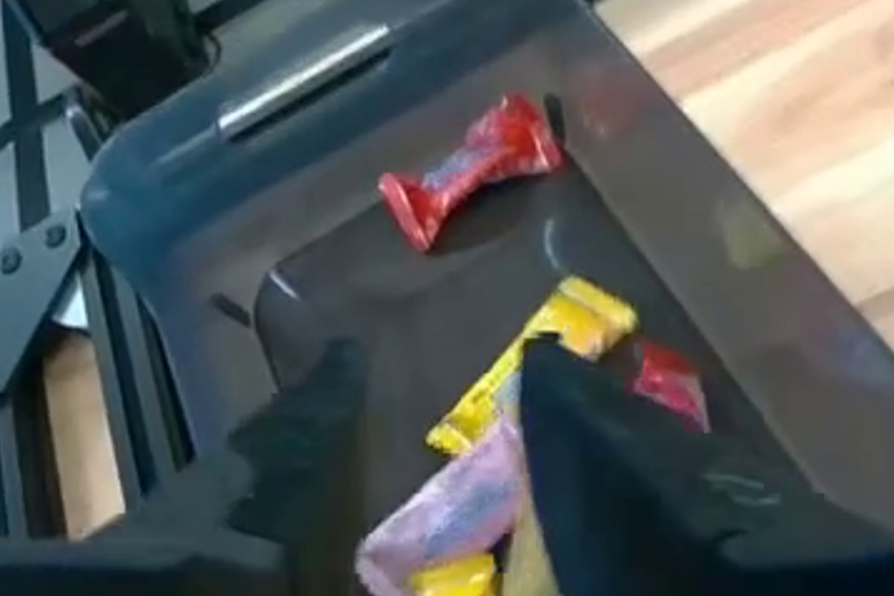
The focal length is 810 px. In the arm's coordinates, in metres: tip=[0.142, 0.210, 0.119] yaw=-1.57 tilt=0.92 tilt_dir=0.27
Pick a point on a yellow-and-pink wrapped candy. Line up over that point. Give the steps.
Yellow-and-pink wrapped candy: at (452, 527)
Spot straight below the gripper: (574, 532)
Gap right in the image ≈ -0.029 m
Gap up in the image ≈ 0.001 m
Image right, in the arm's axes = (cos(yaw), sin(yaw)) = (cos(-1.57), sin(-1.57)) = (0.001, -1.000)
Image up, in the arm's axes = (-sin(yaw), cos(yaw)) = (1.000, 0.001)
Move = gap right × image right + gap up × image up = -0.029 × (0.001, -1.000) + 0.001 × (1.000, 0.001) = (0.001, 0.029) m
New position = tip + move = (0.142, 0.210) + (0.001, 0.029) = (0.143, 0.239) m
Distance to move = √(0.001² + 0.029²) = 0.029 m
Lined up before the move (within 0.02 m)? 0.029 ≥ 0.02, so no
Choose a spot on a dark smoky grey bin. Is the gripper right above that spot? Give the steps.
Dark smoky grey bin: at (316, 101)
Spot straight below the gripper: (574, 532)
Gap right in the image ≈ -0.054 m
Gap up in the image ≈ 0.118 m
Image right, in the arm's axes = (cos(yaw), sin(yaw)) = (cos(-1.57), sin(-1.57)) = (0.001, -1.000)
Image up, in the arm's axes = (-sin(yaw), cos(yaw)) = (1.000, 0.001)
Move = gap right × image right + gap up × image up = -0.054 × (0.001, -1.000) + 0.118 × (1.000, 0.001) = (0.118, 0.054) m
New position = tip + move = (0.142, 0.210) + (0.118, 0.054) = (0.260, 0.264) m
Distance to move = √(0.118² + 0.054²) = 0.130 m
Lined up (within 0.02 m)? 0.130 ≥ 0.02, so no
